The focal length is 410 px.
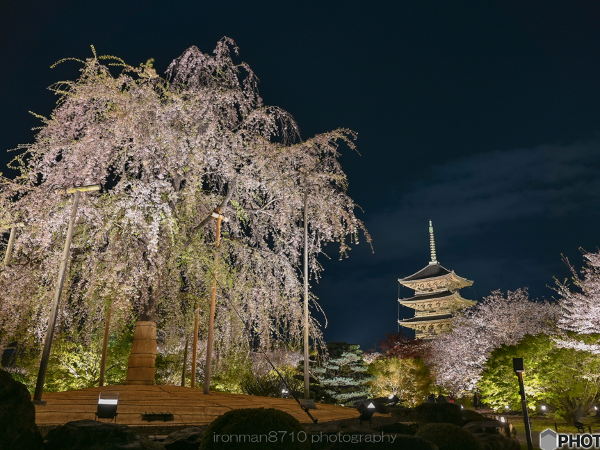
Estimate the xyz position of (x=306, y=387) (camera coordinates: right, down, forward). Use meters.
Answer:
(0.17, 4.03, 10.15)

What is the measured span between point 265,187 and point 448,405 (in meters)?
6.42

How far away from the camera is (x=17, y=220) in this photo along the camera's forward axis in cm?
856

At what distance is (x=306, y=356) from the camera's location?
10.4m

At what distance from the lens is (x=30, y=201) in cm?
824

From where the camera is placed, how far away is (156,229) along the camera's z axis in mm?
7775

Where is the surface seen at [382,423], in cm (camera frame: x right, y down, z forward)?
(130, 312, 640)

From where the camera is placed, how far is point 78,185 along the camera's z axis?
8.35 m

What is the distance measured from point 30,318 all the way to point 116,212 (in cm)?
297

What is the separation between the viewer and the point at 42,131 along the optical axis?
363 inches

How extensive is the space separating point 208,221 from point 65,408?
5302 millimetres

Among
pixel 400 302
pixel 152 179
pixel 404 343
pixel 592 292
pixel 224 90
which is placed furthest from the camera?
pixel 400 302

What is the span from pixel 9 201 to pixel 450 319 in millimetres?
46628

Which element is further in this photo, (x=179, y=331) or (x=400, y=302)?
(x=400, y=302)

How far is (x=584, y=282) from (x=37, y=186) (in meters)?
22.4

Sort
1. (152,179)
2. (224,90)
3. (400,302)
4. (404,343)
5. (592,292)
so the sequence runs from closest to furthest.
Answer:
(152,179) < (224,90) < (592,292) < (404,343) < (400,302)

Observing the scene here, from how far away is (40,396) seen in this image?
7111 millimetres

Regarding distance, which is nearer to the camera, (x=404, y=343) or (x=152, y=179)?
(x=152, y=179)

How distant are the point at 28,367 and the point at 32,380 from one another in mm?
635

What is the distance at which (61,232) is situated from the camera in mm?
8708

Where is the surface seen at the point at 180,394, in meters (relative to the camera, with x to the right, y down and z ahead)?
(-2.36, 3.34, 8.13)

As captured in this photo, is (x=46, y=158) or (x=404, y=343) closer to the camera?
(x=46, y=158)

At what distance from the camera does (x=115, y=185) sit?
865cm
